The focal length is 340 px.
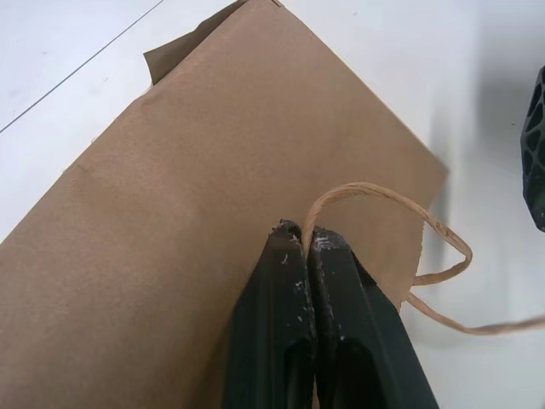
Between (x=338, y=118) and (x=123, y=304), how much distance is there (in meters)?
0.100

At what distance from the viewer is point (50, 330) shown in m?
0.075

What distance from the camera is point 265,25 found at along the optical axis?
5.10 inches

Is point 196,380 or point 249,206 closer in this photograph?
point 196,380

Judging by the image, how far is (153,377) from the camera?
7.7 cm

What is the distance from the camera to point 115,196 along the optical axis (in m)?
0.090

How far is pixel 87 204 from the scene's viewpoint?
8.7cm

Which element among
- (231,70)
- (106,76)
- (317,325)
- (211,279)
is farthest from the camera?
(106,76)

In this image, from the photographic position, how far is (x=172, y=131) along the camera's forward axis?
0.102 meters

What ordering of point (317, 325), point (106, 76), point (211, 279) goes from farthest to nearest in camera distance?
1. point (106, 76)
2. point (211, 279)
3. point (317, 325)

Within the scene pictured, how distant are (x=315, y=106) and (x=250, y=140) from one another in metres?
0.033

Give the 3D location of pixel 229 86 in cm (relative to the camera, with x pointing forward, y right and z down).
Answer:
(11.5, -1.5, -4.0)

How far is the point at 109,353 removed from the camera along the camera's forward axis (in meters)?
0.076

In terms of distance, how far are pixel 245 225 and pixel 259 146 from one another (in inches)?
1.13

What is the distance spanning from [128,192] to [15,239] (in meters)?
0.028

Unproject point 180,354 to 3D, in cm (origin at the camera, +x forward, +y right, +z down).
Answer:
(8.0, -2.2, 3.6)

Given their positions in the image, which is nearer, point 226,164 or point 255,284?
point 255,284

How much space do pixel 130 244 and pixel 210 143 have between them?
1.55 inches

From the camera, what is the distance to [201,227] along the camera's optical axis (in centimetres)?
9.5

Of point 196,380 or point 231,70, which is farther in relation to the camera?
point 231,70

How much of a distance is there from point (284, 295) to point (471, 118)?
0.253 metres

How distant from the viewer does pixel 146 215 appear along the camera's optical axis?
0.091 metres

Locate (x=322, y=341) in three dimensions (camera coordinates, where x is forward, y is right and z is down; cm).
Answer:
(6.1, 0.9, 2.5)
